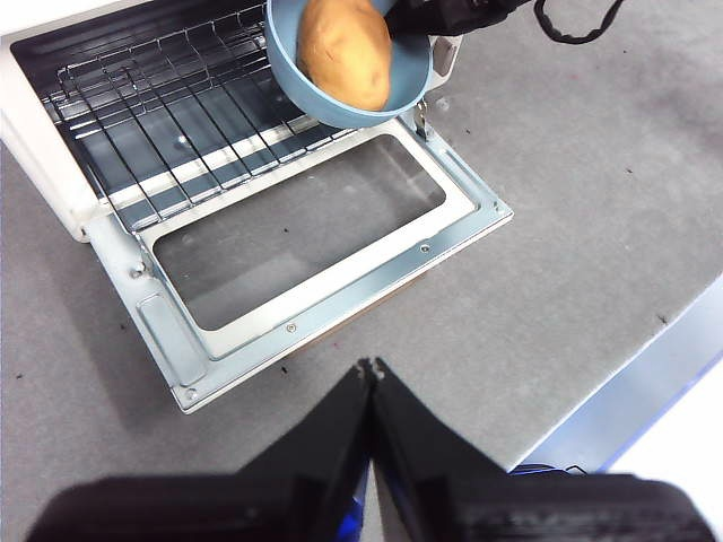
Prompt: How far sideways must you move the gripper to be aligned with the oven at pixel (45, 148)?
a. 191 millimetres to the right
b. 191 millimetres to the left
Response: b. 191 millimetres to the left

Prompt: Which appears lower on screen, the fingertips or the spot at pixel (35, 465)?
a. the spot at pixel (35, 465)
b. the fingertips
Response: a. the spot at pixel (35, 465)

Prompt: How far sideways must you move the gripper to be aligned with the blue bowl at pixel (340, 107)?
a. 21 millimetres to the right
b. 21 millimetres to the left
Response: b. 21 millimetres to the left

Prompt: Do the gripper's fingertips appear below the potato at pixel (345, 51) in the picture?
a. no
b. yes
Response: b. yes

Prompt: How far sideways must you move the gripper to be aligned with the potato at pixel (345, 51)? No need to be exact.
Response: 18 millimetres to the left

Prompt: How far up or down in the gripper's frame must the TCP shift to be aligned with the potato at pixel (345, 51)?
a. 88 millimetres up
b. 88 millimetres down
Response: a. 88 millimetres up

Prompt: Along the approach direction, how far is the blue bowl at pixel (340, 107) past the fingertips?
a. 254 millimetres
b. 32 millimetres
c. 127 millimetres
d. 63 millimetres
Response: a. 254 millimetres

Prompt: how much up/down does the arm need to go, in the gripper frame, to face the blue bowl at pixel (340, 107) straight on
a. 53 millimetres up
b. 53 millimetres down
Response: a. 53 millimetres up

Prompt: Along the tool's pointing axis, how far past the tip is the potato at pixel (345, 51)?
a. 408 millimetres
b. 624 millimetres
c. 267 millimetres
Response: c. 267 millimetres

